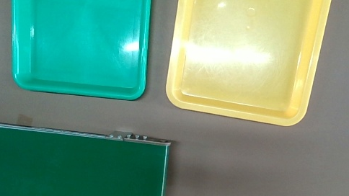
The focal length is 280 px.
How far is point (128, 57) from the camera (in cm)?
53.5
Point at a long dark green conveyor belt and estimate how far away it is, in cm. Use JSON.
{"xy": [67, 173], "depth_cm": 50.0}
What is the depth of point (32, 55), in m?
0.539
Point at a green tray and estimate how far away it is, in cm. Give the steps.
Pixel: (81, 26)
Opposite edges: (12, 26), (149, 26)
Apparent size = 149 - 12 = 137 px
Real size ~ 25.3 cm
Depth = focal length * real size / apparent size = 280 * 25.3 / 137 = 51.7 cm
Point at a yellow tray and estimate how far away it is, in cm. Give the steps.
Pixel: (250, 32)
Opposite edges: (176, 18), (321, 41)
Apparent size = sqrt((321 - 176)**2 + (41 - 18)**2) = 147 px
Real size ~ 26.3 cm
Depth = focal length * real size / apparent size = 280 * 26.3 / 147 = 50.1 cm
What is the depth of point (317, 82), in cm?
53.5
